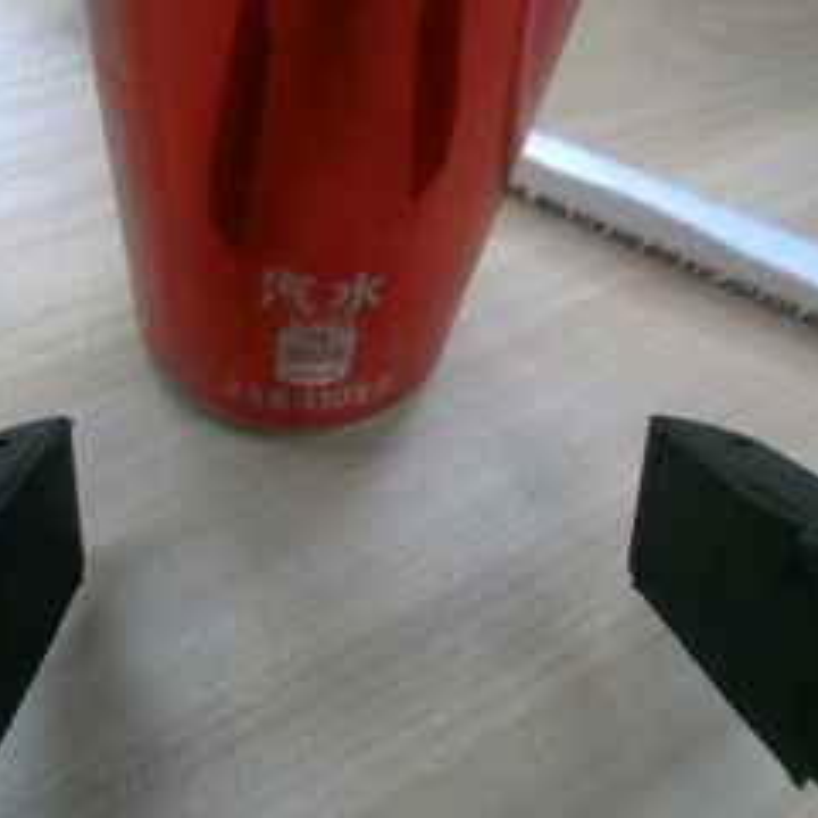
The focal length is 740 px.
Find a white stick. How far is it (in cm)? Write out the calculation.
Pixel: (816, 284)
Edge pixels: (764, 302), (791, 236)
Size in the image = √((791 - 764)² + (302 - 236)²) = 71 px
Actual size ≈ 1.4 cm
Distance from the camera = focal length × actual size / size in the image = 740 × 1.4 / 71 = 14.6 cm
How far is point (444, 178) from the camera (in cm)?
8.5
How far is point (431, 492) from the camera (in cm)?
12.4
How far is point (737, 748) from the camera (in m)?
0.11
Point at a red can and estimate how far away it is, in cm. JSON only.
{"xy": [315, 120], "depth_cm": 7.5}
